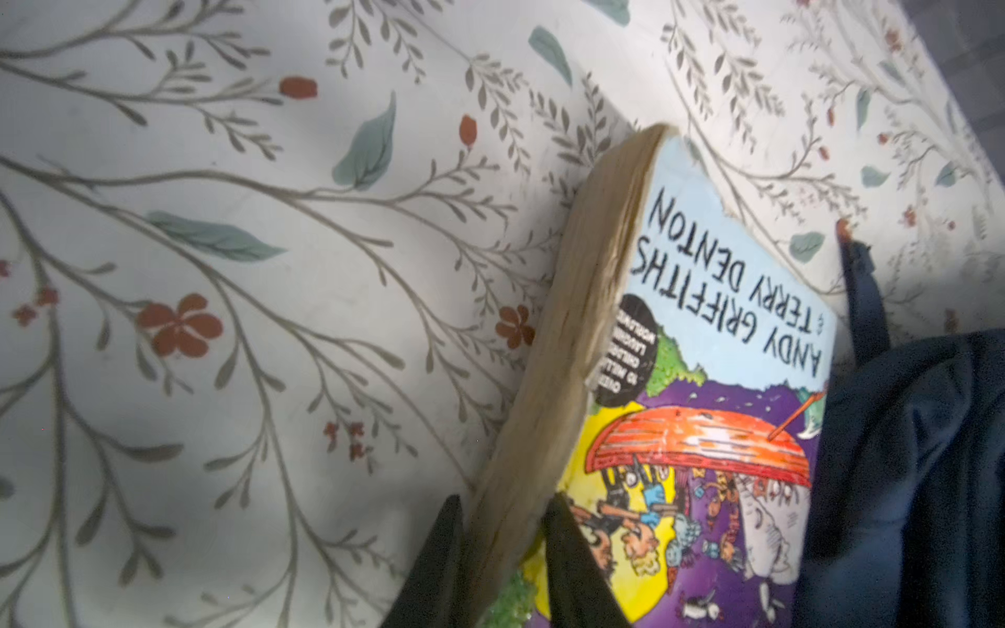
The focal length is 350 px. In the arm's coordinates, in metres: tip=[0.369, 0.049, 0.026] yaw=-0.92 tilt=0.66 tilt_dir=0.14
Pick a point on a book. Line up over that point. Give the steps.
Book: at (734, 326)
Where the gripper would land: (499, 516)
Error right in the picture ≈ 0.093 m
Error up in the picture ≈ 0.049 m
Picture right, in the arm's axes = (cos(yaw), sin(yaw)) = (cos(-0.92), sin(-0.92)) = (0.606, -0.796)
Picture up, in the arm's axes = (-sin(yaw), cos(yaw)) = (0.796, 0.606)
Move = error right × picture right + error up × picture up = 0.093 × (0.606, -0.796) + 0.049 × (0.796, 0.606) = (0.095, -0.044) m
Target = tip + move = (0.369, 0.049) + (0.095, -0.044) = (0.464, 0.005) m
Distance to move = √(0.095² + (-0.044)²) = 0.105 m
Lined up to begin with (within 0.02 m)? 0.105 ≥ 0.02, so no
